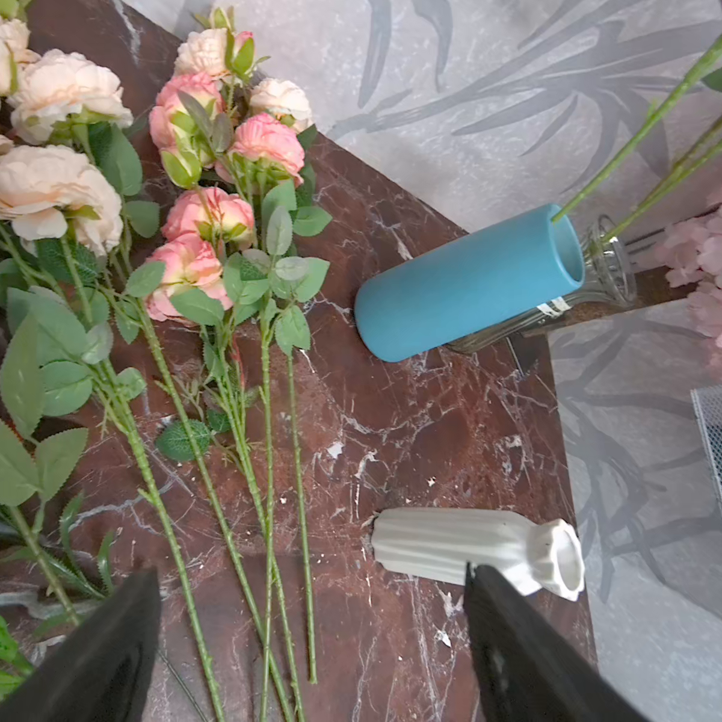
**Question:** Which direction, left or right, would the blue vase seen at (x=514, y=264) travel in this view if relocated to the gripper's other side? Format: JSON
**Answer:** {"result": "left"}

**Question:** Looking at a transparency of this image from its reverse side, is the blue vase seen at (x=514, y=264) to the left or right? Format: JSON
**Answer:** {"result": "left"}

